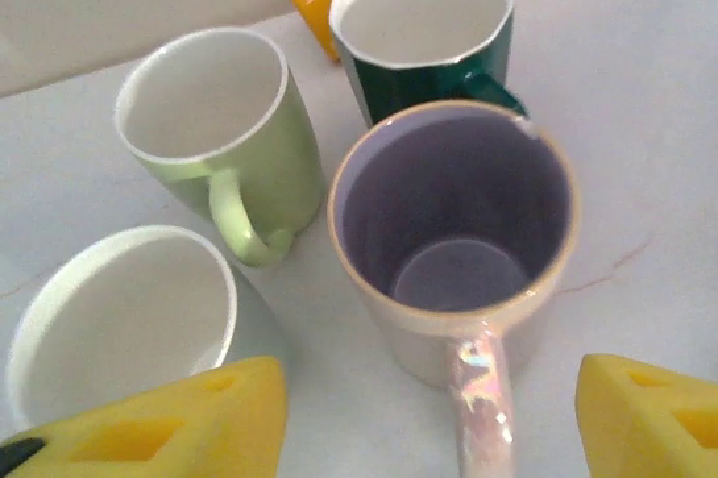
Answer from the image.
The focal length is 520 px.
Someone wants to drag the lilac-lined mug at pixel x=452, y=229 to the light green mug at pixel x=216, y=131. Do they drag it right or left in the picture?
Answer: left
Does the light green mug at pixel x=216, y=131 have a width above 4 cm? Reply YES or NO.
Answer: YES
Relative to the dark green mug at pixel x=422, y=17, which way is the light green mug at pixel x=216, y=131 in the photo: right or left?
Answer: left
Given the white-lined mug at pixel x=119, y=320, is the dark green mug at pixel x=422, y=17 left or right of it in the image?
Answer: right
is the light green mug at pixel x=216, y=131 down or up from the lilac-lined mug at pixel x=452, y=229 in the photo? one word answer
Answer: up
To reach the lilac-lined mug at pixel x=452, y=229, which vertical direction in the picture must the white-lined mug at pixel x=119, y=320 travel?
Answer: up
